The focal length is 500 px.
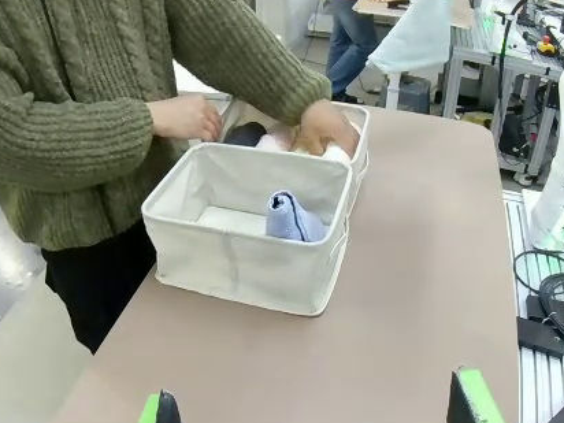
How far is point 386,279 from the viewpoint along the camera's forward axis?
778 mm

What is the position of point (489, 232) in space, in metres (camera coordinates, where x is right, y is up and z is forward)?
(0.389, -0.033, 0.877)

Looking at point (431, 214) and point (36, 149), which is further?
point (431, 214)

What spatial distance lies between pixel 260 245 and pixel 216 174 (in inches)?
10.52

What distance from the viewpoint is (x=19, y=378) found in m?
1.57

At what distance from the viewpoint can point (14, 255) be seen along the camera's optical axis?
2.15 meters

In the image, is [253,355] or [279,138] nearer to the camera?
[253,355]

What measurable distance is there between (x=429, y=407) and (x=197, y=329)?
34.2cm

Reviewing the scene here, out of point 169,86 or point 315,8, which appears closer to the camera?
point 169,86

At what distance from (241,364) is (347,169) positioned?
0.35 meters

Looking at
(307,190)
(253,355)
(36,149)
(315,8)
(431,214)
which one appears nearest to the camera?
(36,149)

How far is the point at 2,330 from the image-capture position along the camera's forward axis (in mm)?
1751

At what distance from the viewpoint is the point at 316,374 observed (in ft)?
2.09

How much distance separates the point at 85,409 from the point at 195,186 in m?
0.43

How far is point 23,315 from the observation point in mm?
1814

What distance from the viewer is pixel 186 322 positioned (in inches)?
27.76

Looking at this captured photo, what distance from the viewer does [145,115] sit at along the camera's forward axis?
2.204ft

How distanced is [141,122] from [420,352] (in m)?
0.51

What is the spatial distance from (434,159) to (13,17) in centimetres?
87.8

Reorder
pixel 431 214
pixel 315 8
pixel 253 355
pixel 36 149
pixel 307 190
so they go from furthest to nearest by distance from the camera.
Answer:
pixel 315 8
pixel 431 214
pixel 307 190
pixel 253 355
pixel 36 149

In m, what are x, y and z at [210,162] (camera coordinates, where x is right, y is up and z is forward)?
(-0.126, 0.088, 0.869)

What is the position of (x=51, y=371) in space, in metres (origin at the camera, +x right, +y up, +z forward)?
(-0.840, -0.573, 1.606)

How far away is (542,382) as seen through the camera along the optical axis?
2.537ft
